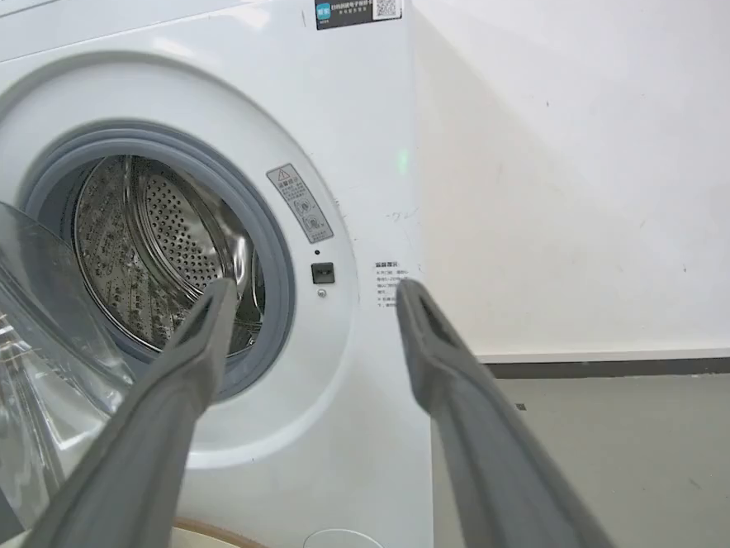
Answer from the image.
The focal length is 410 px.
**Question:** For the log: distance between the point at (654, 150) and the point at (539, 259) in cm?
**Answer:** 28.3 centimeters.

**Question:** What's the difference between how far the point at (727, 492) is and how far the point at (372, 533) is from the camera in cm?
**Answer:** 18.3 centimeters.

**Question:** The point at (471, 38) and the point at (539, 259): which of them is farther from the lens?
**Answer:** The point at (539, 259).

**Question:** how far away is the point at (654, 150) from the camera in this shot
Give it in cm.
**Answer:** 81.9 centimeters.

**Question:** What depth would a depth sensor at the camera report for the point at (493, 191) in cm?
**Answer:** 86.8 centimeters.

**Question:** Would you say the point at (476, 190) lies more than 170 centimeters from where the camera is? (yes/no)
**Answer:** No.

